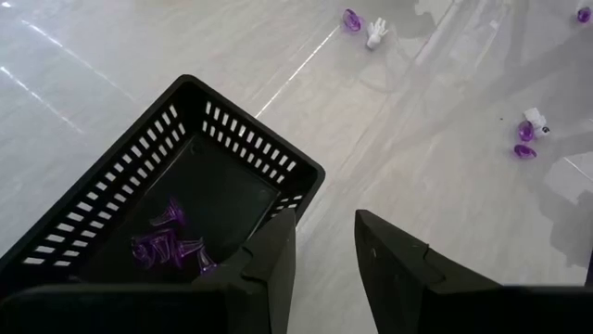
[request] What would it take, sideways and vertically, for the arm to point at the black basket at [232, 121]? No need to be exact. Tell me briefly.
[reply] Correction is 2 inches left and 1 inch up.
[request] What's the forward offset of the black basket at [232, 121] from the fingertips along the tool axis? No need to be exact. Tell me briefly.
[reply] 4 inches in the pointing direction.
